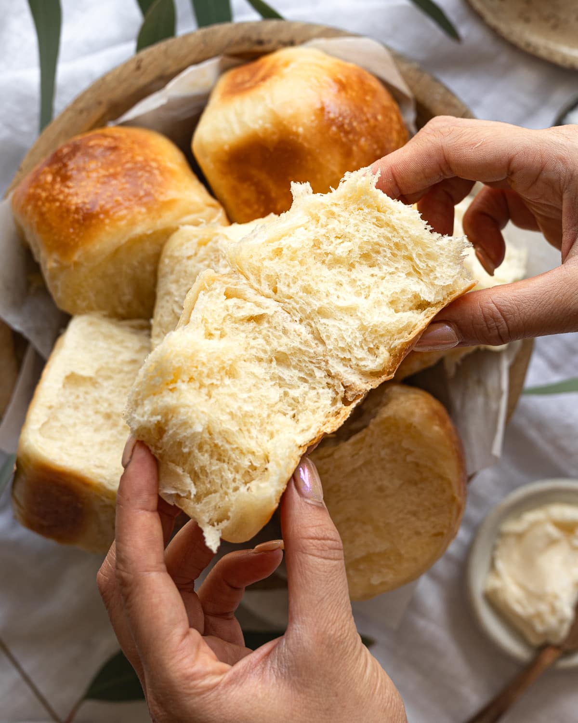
Would the golden brown bread roll at pixel (292, 128) go between two walls 11 centimetres apart?
yes
how far away is the golden brown bread roll at pixel (292, 128) from the camera in this shot
Report lengths in centimetres.
~38.2 centimetres
How long do you think the bread roll at pixel (285, 348) is? Report lengths in centimetres.
~12.1 centimetres
i wonder if the bread roll at pixel (285, 348) is wider than 2.7 centimetres
yes
depth of the bread roll at pixel (285, 348)
Report lengths in centimetres.
~30.6 centimetres
